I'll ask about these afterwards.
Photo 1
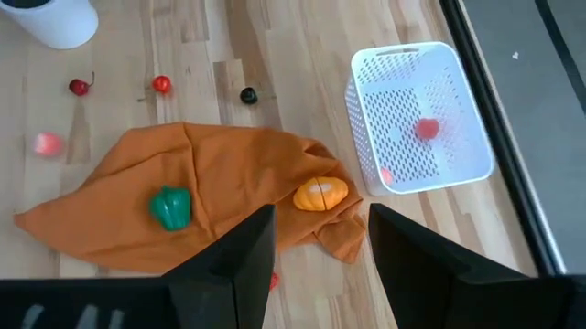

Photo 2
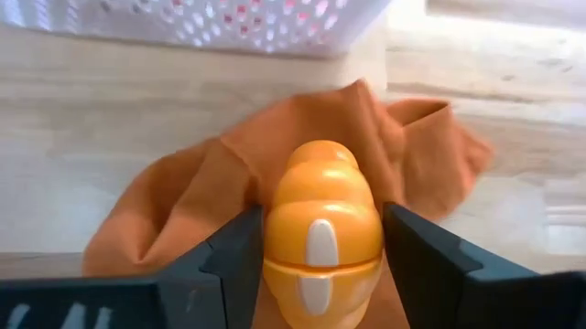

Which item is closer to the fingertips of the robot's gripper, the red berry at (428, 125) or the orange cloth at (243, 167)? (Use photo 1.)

the orange cloth

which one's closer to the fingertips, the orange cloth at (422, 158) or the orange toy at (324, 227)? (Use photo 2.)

the orange toy

